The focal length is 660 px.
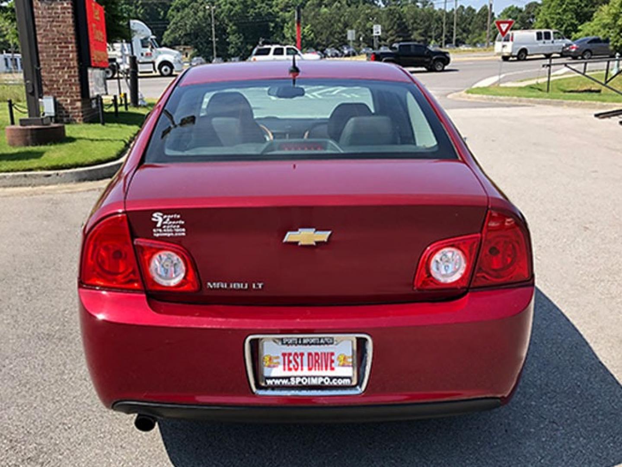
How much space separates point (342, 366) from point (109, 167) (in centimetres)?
736

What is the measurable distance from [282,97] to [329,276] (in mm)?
1451

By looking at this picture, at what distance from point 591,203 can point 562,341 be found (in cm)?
400

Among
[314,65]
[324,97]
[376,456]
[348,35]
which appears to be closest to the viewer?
[376,456]

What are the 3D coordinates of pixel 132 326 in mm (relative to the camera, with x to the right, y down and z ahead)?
(-628, 327, 2324)

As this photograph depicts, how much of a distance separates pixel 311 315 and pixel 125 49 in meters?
35.5

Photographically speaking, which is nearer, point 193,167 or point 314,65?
point 193,167

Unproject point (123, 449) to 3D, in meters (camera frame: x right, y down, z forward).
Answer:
(-0.81, 0.93, 2.86)

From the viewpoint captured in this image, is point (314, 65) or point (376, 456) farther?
point (314, 65)

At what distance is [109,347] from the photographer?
92.9 inches

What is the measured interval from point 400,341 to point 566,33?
70.4 meters

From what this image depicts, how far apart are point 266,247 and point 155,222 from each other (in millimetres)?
401

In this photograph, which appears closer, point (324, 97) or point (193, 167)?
point (193, 167)

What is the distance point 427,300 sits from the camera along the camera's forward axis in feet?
7.92

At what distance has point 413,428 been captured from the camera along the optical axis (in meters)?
3.01

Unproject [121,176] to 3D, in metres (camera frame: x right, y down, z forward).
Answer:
(-0.79, -0.24, 2.75)

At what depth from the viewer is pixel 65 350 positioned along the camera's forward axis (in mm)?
3805

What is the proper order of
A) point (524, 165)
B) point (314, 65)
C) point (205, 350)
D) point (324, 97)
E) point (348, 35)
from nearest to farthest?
point (205, 350) < point (314, 65) < point (324, 97) < point (524, 165) < point (348, 35)

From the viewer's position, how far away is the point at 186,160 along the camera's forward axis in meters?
2.83

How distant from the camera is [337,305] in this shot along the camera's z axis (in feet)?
7.87

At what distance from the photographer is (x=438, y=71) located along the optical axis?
4175 centimetres

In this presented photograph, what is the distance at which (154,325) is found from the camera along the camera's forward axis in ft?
7.61

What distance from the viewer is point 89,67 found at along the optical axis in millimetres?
12656
